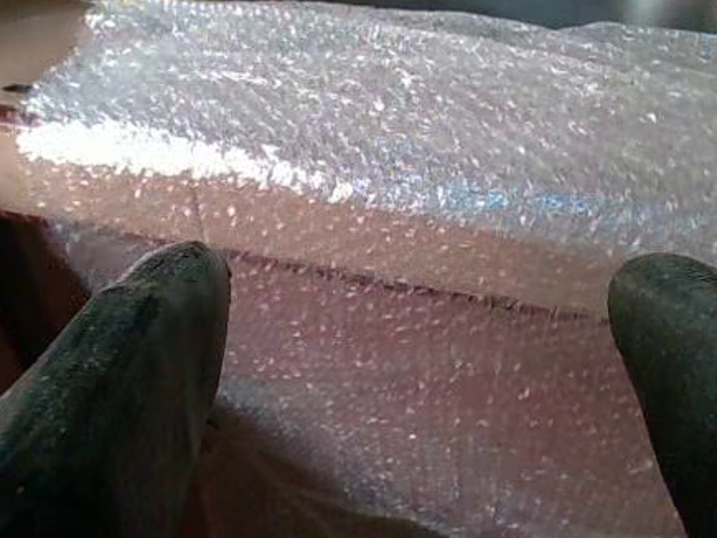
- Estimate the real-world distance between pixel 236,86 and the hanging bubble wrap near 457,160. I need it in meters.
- They're about 0.139 m apart.
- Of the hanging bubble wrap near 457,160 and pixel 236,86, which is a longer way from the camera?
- Pixel 236,86 lies farther out.
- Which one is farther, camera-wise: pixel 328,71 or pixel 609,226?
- Pixel 328,71.
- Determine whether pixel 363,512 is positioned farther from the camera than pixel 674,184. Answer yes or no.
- Yes.
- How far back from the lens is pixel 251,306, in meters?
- Pixel 251,306 sits about 0.428 m away.
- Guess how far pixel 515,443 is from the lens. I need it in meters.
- That's 0.432 m.
